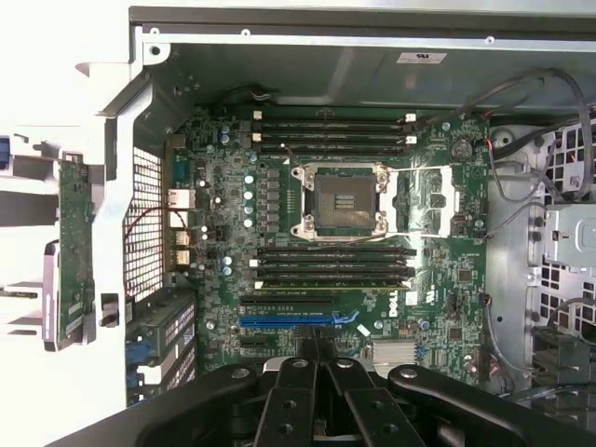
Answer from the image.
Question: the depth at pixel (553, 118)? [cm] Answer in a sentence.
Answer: Measured from the camera, pixel (553, 118) is 37 centimetres away.

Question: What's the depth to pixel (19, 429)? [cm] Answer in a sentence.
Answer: The camera is separated from pixel (19, 429) by 37 centimetres.

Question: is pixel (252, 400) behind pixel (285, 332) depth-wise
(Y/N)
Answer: N

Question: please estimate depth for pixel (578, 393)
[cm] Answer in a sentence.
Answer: From where the picture was taken, pixel (578, 393) is about 29 centimetres away.

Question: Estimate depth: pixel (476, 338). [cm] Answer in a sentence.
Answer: Pixel (476, 338) lies at roughly 36 centimetres from the camera.

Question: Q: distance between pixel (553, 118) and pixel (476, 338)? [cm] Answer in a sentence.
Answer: Taking depth into account, pixel (553, 118) and pixel (476, 338) are 23 centimetres apart.

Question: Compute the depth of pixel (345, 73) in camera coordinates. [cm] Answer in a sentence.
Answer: The camera is separated from pixel (345, 73) by 27 centimetres.

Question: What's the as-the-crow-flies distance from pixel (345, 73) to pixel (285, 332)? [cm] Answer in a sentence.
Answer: The real-world distance between pixel (345, 73) and pixel (285, 332) is approximately 24 centimetres.

